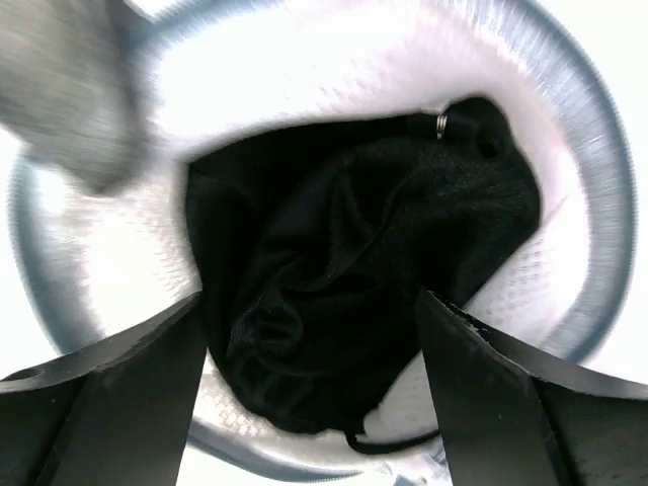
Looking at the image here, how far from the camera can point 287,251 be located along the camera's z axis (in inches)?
5.01

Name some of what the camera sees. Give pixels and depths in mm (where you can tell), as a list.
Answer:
- bag (572,192)
- black bra (354,273): 130 mm

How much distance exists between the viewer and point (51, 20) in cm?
6.5

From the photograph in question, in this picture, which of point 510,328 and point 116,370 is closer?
point 116,370

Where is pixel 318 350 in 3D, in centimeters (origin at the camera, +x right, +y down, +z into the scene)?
(-0.2, 3.6, 13.9)

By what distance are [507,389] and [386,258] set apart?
58mm

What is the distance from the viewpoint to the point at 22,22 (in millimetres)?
64

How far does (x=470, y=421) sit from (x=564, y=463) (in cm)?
3.7

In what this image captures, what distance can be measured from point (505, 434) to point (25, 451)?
8.4 cm

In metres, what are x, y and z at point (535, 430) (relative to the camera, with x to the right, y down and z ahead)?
(0.037, 0.033, 0.070)

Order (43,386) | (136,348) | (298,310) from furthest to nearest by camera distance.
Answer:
1. (298,310)
2. (136,348)
3. (43,386)

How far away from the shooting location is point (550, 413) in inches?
2.57

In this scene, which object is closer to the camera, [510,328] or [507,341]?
[507,341]

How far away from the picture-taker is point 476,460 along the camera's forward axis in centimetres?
9.5

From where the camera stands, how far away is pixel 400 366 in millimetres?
144

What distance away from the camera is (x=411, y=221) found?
12.7 cm

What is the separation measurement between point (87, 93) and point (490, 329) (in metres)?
0.106

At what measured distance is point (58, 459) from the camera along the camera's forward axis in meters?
0.062
